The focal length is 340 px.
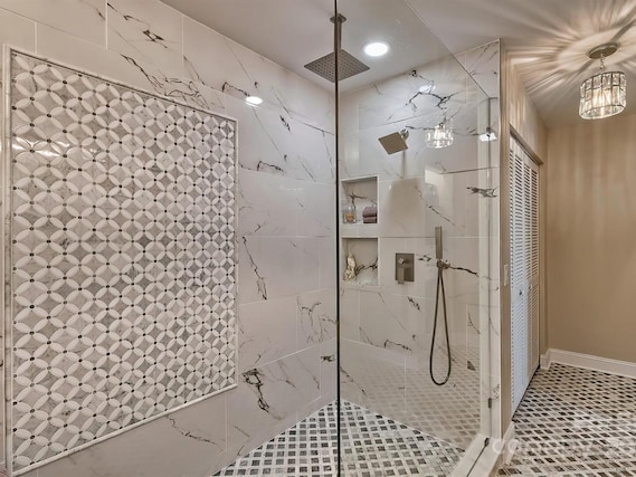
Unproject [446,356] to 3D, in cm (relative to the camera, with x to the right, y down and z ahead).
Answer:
(73, 67, 190)

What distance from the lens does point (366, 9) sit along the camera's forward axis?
1486mm

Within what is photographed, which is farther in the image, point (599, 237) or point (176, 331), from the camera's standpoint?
point (599, 237)

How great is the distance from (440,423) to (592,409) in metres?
1.45

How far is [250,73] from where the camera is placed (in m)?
2.03

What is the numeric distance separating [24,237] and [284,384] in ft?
5.23

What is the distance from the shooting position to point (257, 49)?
2.02m

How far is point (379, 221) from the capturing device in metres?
1.78

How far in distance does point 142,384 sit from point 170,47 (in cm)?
158

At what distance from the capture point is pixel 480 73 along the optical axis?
1.91 m

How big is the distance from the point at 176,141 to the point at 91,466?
1.44 metres

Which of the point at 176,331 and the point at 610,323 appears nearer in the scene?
the point at 176,331

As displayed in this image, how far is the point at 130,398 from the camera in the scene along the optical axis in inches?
60.0

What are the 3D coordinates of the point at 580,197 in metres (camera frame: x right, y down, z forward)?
(2.54, -0.40, 3.17)

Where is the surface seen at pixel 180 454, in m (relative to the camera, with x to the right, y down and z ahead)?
(-0.67, 1.06, 1.69)

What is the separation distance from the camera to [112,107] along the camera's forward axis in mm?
1457

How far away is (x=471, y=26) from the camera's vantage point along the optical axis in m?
1.71

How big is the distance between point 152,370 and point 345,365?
89cm

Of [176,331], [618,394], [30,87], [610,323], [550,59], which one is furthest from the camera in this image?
[610,323]

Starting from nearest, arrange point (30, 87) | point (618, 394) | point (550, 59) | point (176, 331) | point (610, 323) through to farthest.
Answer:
1. point (30, 87)
2. point (176, 331)
3. point (550, 59)
4. point (618, 394)
5. point (610, 323)

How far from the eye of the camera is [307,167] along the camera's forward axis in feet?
7.87

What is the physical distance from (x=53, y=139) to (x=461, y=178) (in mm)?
1922
